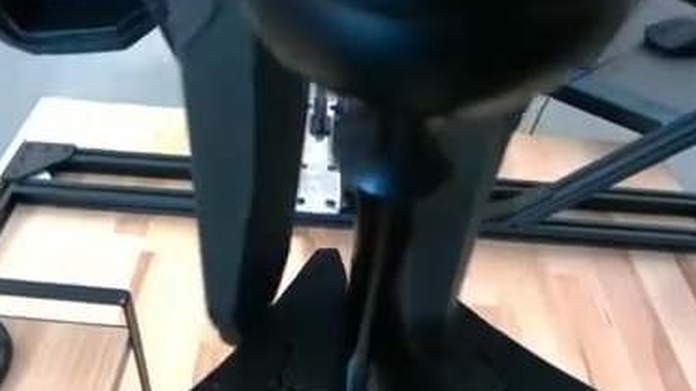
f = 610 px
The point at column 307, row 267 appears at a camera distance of 98 mm.
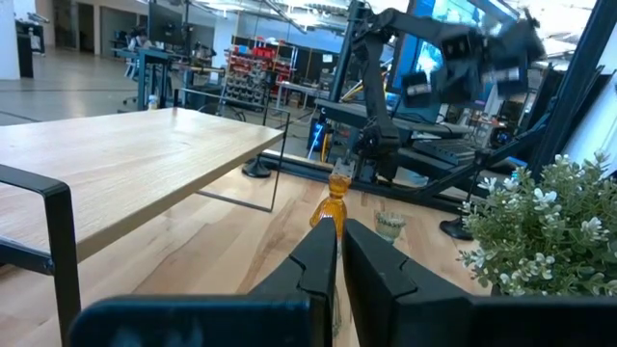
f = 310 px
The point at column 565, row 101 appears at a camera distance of 709 mm.
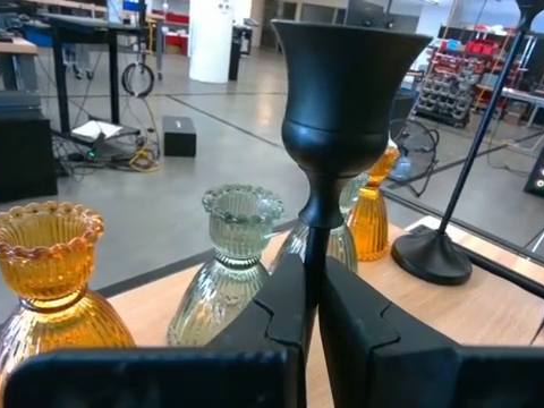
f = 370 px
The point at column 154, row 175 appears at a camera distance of 2708 mm.
